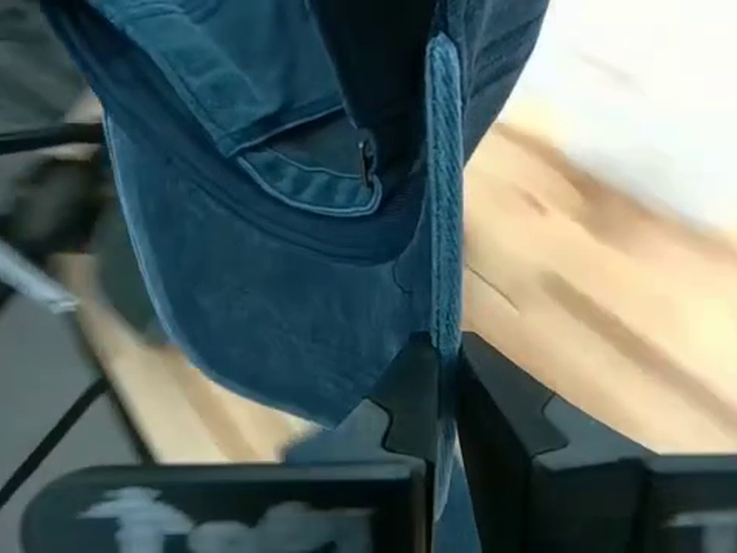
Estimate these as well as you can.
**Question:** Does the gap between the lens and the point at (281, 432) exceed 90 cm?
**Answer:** no

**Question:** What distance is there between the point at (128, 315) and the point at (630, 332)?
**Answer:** ~54.3 cm

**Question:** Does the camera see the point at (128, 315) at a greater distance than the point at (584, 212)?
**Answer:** yes

